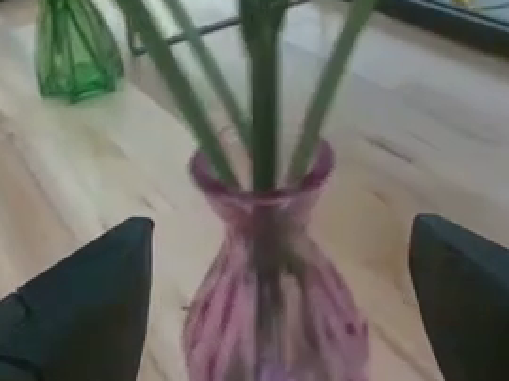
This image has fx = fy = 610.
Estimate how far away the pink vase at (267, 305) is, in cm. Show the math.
True size ≈ 4.9 cm
Edges: (190, 311), (351, 299)
Size in the image = √((351 - 190)² + (311 - 299)²) = 161 px
Depth = focal length · true size / size in the image = 610 · 4.9 / 161 = 18.6 cm
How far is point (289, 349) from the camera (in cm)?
17.3
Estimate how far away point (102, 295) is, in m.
0.075
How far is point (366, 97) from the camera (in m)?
0.413
